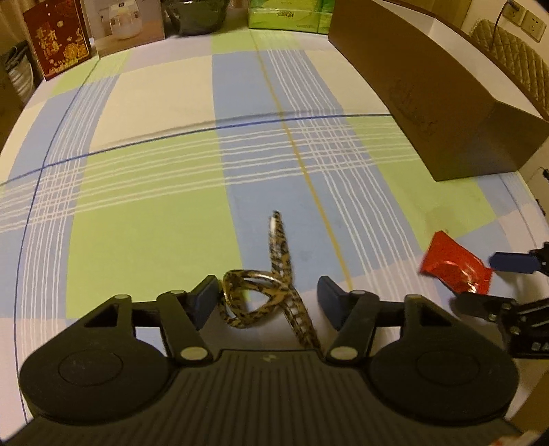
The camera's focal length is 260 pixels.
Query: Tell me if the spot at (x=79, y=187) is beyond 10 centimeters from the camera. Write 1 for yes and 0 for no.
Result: 1
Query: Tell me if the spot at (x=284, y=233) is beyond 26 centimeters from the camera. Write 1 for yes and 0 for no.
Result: 0
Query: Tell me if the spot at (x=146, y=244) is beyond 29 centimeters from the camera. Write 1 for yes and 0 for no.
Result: 0
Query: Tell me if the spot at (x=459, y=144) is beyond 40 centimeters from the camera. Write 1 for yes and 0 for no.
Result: 0
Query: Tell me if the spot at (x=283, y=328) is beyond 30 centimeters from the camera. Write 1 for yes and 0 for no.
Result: 0
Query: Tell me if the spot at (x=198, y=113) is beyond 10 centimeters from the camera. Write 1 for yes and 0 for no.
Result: 1
